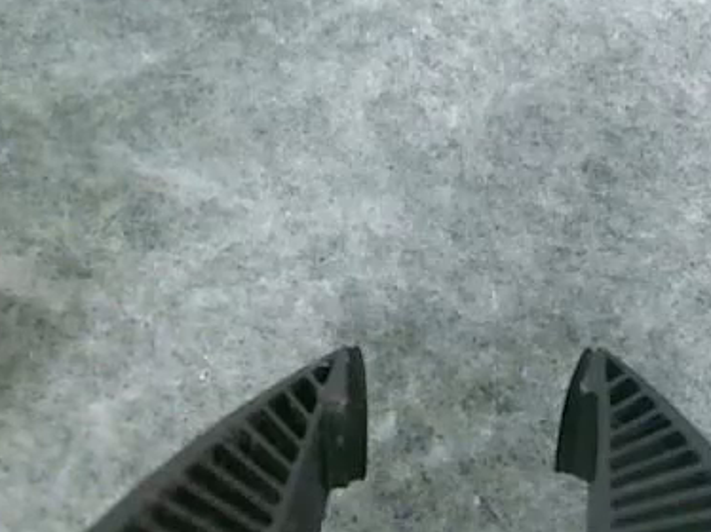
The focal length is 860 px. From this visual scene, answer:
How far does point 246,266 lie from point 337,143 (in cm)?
3.1

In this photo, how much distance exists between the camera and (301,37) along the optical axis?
0.180m

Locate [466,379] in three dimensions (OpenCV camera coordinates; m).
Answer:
(0.020, 0.021, 0.158)

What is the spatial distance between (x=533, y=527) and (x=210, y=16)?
0.390 feet

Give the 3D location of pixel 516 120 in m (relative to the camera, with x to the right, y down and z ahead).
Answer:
(0.033, -0.030, 0.176)

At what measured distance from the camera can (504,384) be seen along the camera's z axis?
158mm

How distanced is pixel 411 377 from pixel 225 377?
0.033 m

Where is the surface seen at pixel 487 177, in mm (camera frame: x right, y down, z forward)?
(27, -18, 171)

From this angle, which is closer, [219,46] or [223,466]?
[223,466]

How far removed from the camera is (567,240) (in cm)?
16.8

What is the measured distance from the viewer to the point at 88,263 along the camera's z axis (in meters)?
0.161

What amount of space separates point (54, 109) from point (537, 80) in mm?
98

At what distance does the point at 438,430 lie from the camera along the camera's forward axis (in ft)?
0.506

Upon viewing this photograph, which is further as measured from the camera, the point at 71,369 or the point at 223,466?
the point at 71,369

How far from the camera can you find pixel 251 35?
17.9cm

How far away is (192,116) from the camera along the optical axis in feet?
0.564

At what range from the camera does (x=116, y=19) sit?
17.8 centimetres

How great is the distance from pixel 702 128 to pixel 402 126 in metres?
0.065

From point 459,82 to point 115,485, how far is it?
0.334ft

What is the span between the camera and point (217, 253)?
16.3cm
